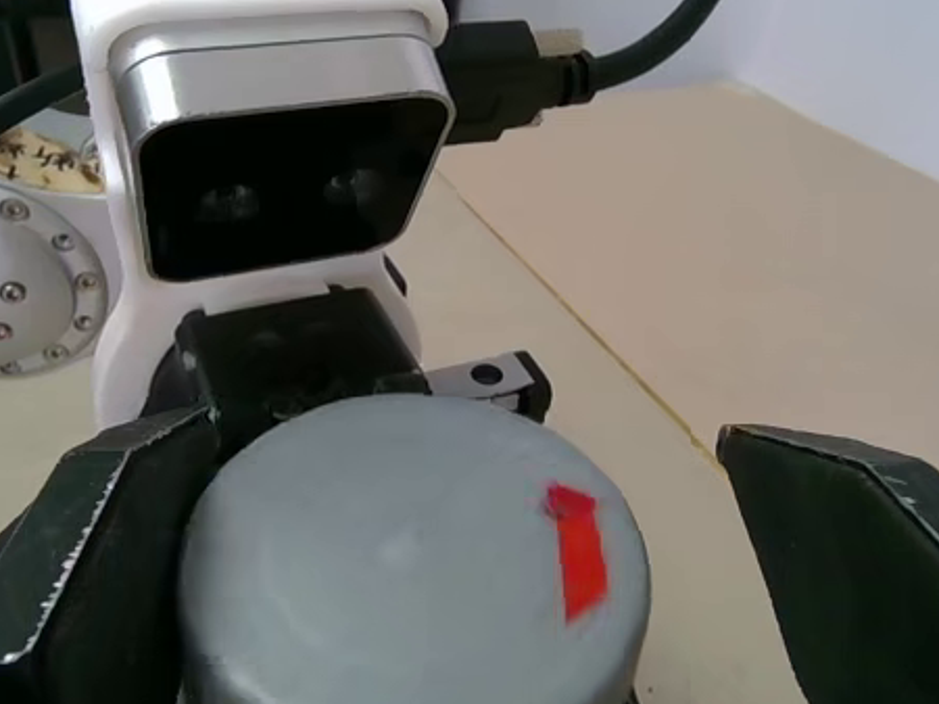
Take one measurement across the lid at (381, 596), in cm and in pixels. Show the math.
Actual span ≈ 4.4 cm
Edge pixels: (182, 557), (638, 648)
Span in the image = √((638 - 182)² + (648 - 557)²) = 465 px
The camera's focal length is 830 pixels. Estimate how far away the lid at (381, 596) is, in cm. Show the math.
Distance from the camera = focal length · actual span / span in the image = 830 · 4.4 / 465 = 7.9 cm
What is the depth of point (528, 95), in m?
0.136
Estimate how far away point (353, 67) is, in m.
0.107
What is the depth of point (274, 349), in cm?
13.6
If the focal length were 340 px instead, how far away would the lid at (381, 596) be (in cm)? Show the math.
Distance from the camera = focal length · actual span / span in the image = 340 · 4.4 / 465 = 3.2 cm
